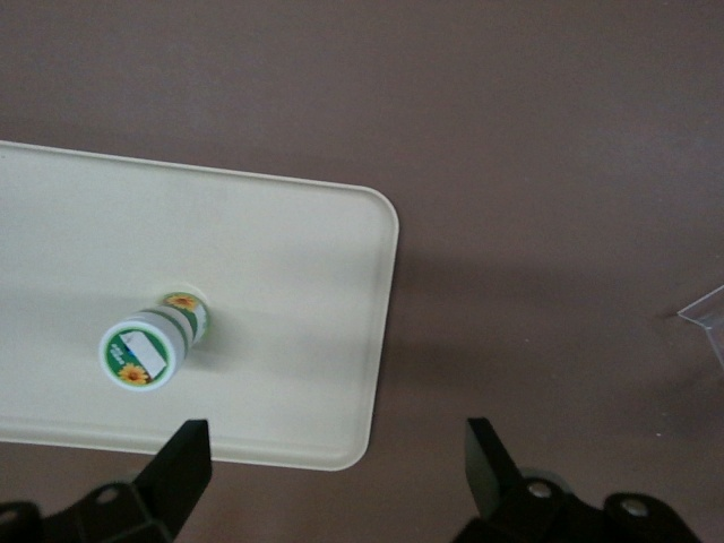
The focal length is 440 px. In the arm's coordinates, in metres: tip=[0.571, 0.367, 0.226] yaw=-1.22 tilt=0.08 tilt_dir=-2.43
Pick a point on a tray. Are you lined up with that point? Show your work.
Tray: at (287, 257)
Going straight down, the gripper lands at: (349, 279)
Error right in the image ≈ -0.053 m
Error up in the image ≈ 0.021 m
Image right, in the arm's axes = (cos(yaw), sin(yaw)) = (cos(-1.22), sin(-1.22)) = (0.344, -0.939)
Image up, in the arm's axes = (-sin(yaw), cos(yaw)) = (0.939, 0.344)
Move = error right × image right + error up × image up = -0.053 × (0.344, -0.939) + 0.021 × (0.939, 0.344) = (0.001, 0.057) m
New position = tip + move = (0.571, 0.367) + (0.001, 0.057) = (0.572, 0.424) m
Distance to move = √(0.001² + 0.057²) = 0.057 m
Lined up (within 0.02 m)? 0.057 ≥ 0.02, so no
